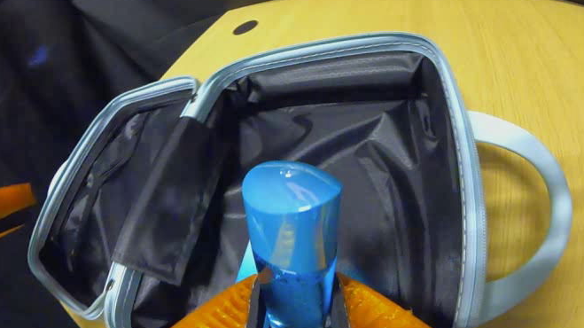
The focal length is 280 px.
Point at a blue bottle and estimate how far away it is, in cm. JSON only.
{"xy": [292, 247], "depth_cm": 9.2}
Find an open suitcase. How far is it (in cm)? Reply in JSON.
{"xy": [461, 123], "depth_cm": 15.6}
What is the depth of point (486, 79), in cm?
25.5
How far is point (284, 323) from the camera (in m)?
0.12
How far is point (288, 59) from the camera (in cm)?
26.3
